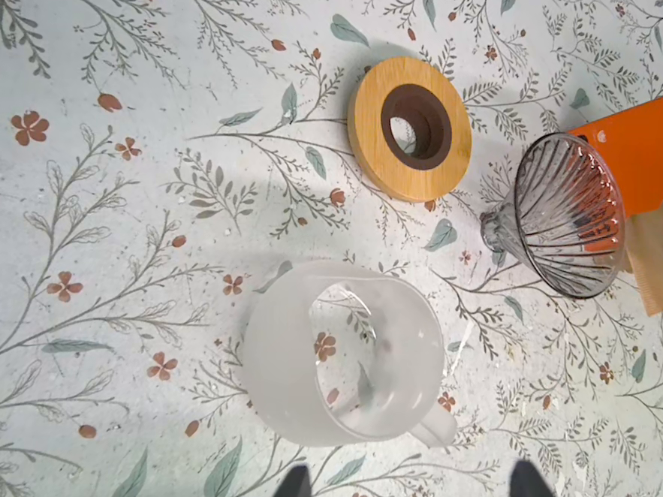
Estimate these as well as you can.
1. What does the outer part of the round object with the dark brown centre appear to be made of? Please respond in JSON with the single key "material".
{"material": "wood"}
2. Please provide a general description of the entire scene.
Several objects rest on a pale surface decorated with leaves, stems and reddish-brown flowers. A frosted vessel lies near the centre, with a tan ring above it and a clear ribbed cone to the right, in front of a bright orange object. Two dark, blurred gripper tips are visible at the bottom edge.
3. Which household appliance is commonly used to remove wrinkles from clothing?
A clothes iron.
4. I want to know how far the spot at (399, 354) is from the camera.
about 14.0 inches
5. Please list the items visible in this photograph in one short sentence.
The items in view are a frosted vessel with a handle, a round ring with a dark centre, a ribbed clear cone, and a partly visible orange object on a patterned surface.
